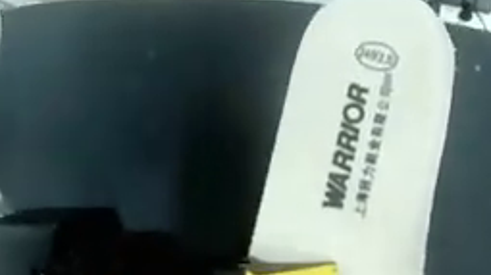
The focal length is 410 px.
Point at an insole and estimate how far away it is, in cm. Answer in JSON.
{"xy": [343, 227], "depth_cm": 16.4}
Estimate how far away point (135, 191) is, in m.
0.364
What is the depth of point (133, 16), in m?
0.363
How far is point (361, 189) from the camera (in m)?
0.162
